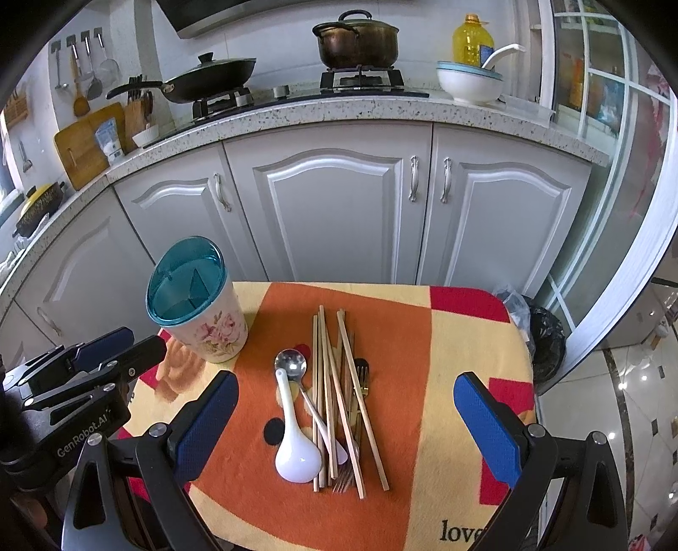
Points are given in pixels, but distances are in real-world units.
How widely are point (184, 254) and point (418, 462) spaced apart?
1.290 feet

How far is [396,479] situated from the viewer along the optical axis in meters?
0.228

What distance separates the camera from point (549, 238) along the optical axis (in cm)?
53.9

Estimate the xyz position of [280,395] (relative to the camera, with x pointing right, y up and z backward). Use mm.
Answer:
(-76, -119, -307)

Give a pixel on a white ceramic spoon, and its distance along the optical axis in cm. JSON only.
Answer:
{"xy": [294, 449], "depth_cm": 24.8}

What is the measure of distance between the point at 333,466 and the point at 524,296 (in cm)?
77.0

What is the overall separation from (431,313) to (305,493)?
290 millimetres

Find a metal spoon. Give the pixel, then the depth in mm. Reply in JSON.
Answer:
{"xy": [290, 362], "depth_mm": 319}

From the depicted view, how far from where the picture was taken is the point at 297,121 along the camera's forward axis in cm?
40.1

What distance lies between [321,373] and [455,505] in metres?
0.230

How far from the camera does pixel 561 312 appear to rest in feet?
2.011

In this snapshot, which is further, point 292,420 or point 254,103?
point 254,103

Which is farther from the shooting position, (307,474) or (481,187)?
(481,187)

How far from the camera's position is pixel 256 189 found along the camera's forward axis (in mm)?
549

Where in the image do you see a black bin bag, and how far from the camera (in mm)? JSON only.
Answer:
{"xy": [546, 339], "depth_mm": 591}

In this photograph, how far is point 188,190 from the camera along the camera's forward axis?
549mm

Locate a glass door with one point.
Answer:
(626, 211)

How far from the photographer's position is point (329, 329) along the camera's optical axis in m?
0.366

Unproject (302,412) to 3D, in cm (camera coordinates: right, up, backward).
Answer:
(-4.7, -13.4, -29.1)

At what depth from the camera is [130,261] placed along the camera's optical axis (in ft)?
2.148

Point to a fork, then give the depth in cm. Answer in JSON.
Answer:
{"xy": [362, 373], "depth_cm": 31.5}

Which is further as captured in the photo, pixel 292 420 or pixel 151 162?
pixel 151 162
